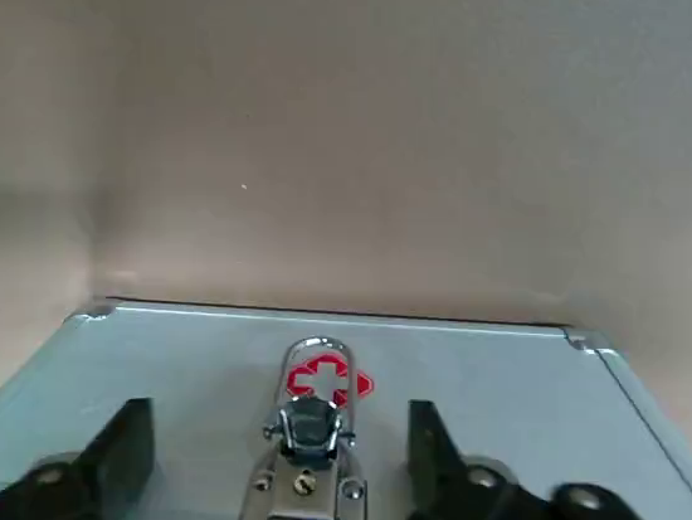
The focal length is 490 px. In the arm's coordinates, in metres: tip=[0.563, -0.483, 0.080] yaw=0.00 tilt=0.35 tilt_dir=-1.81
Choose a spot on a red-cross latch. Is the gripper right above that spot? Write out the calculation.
Red-cross latch: at (313, 416)
Going straight down, the gripper lands at: (283, 413)
Gap right in the picture ≈ 0.011 m
Gap up in the picture ≈ 0.013 m
Picture right, in the arm's axes = (cos(yaw), sin(yaw)) = (cos(0.00), sin(0.00)) = (1.000, 0.000)
Picture up, in the arm's axes = (-sin(yaw), cos(yaw)) = (0.000, 1.000)
Move = gap right · picture right + gap up · picture up = 0.011 · (1.000, 0.000) + 0.013 · (0.000, 1.000) = (0.011, 0.013) m
Goal = tip + move = (0.563, -0.483) + (0.011, 0.013) = (0.574, -0.470) m
Length of the move = √(0.011² + 0.013²) = 0.017 m
Lined up (within 0.02 m)? 0.017 < 0.02, so yes
